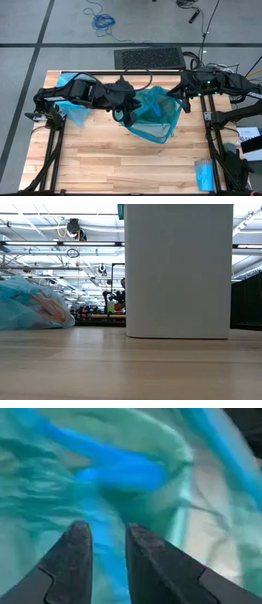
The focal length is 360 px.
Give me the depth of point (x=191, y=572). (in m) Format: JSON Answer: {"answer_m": 0.076}
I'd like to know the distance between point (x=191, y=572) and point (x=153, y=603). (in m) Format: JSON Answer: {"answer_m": 0.012}
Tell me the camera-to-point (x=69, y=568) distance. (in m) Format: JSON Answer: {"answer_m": 0.074}
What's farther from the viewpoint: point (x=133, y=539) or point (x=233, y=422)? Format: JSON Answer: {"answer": "point (x=233, y=422)"}
